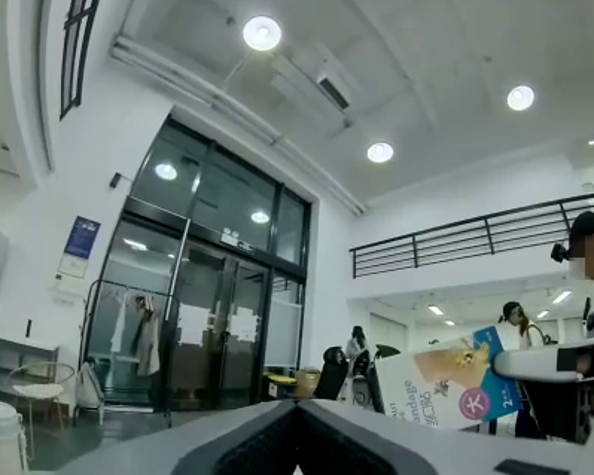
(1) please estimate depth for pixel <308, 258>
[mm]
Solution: That's 4552 millimetres.
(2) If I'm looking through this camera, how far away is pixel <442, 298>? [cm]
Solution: Depth: 398.6 centimetres.
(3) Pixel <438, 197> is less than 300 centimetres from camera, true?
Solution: no
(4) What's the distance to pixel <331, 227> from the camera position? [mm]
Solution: 5031 millimetres or so.
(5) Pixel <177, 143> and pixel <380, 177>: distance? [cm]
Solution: It's about 447.4 centimetres.
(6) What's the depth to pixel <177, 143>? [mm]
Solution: That's 3314 millimetres.
